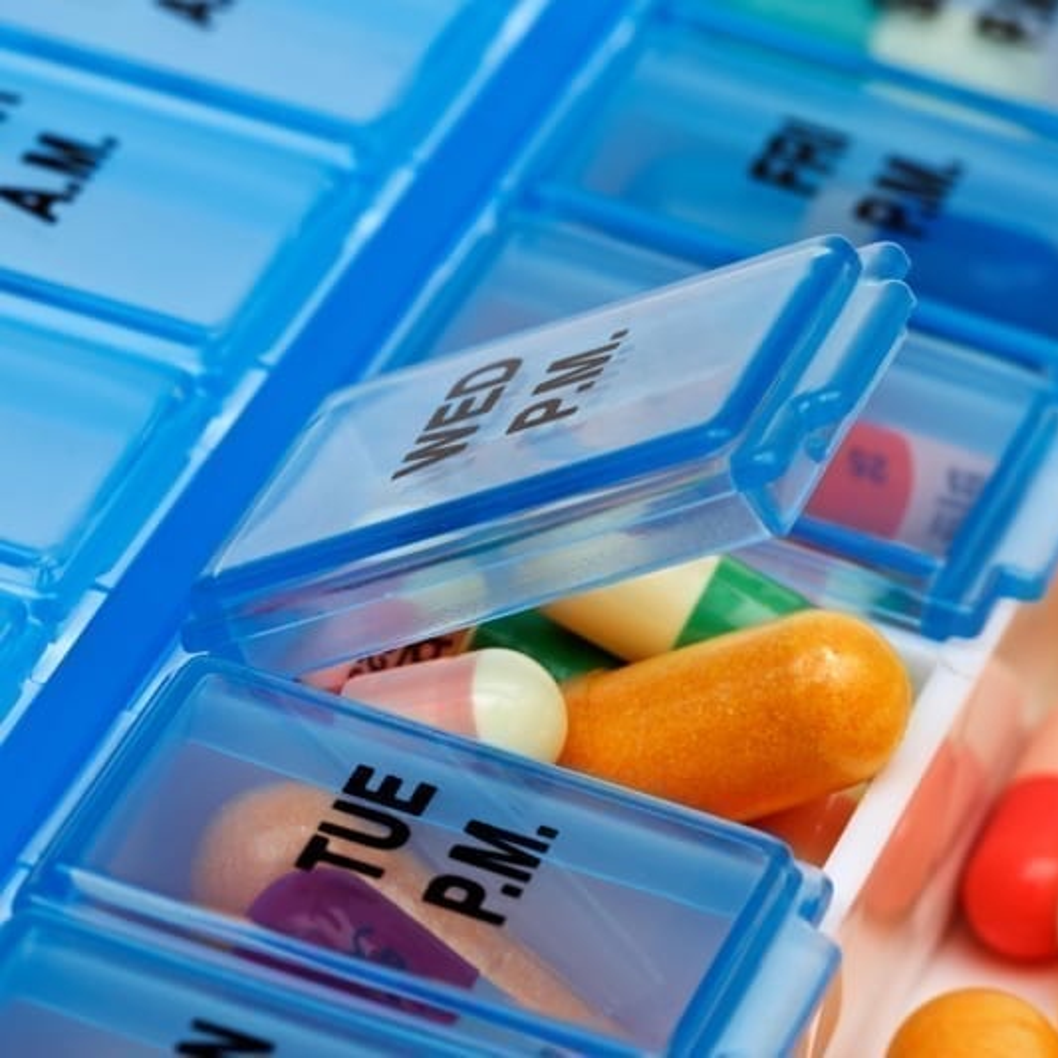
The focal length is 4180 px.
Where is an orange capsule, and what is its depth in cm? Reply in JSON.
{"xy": [745, 717], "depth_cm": 19.4}
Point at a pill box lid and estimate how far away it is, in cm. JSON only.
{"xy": [457, 824], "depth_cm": 18.9}
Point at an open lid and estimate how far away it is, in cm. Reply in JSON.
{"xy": [554, 459], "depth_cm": 18.9}
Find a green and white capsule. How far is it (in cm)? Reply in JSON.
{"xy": [675, 606], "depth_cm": 20.4}
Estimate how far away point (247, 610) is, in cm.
19.7
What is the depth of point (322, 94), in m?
0.223
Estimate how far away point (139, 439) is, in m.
0.205
